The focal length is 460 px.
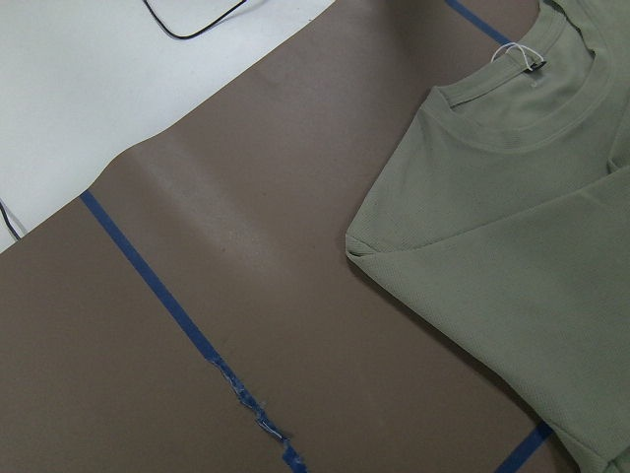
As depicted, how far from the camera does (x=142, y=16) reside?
0.623 m

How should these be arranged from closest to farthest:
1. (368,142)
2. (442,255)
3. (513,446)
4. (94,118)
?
(513,446) < (442,255) < (368,142) < (94,118)

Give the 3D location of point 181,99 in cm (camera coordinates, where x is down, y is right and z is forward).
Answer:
(-17.5, -16.8, 57.3)

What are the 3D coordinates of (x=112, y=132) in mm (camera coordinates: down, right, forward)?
(-131, -249, 563)

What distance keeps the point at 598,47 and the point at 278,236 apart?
0.358 meters

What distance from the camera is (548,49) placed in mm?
442

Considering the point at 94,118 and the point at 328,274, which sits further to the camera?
the point at 94,118

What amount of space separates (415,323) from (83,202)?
1.023 feet

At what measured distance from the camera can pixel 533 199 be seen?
391 mm

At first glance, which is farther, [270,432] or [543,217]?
[543,217]

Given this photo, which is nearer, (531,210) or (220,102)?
(531,210)

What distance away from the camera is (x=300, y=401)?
0.349m

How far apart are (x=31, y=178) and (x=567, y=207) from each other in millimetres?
578

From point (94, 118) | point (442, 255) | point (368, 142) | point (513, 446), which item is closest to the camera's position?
point (513, 446)

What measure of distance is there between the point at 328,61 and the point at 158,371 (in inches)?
12.74

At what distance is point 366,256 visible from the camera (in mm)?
381

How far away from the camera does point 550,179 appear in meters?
0.396

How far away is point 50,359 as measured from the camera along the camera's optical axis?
1.216 feet

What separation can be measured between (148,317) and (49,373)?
8.8cm

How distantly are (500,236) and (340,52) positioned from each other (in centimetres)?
23.5

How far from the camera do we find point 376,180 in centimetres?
40.5

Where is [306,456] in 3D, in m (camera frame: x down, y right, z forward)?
(0.160, -0.007, 0.336)

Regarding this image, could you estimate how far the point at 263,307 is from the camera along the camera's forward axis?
1.229 feet
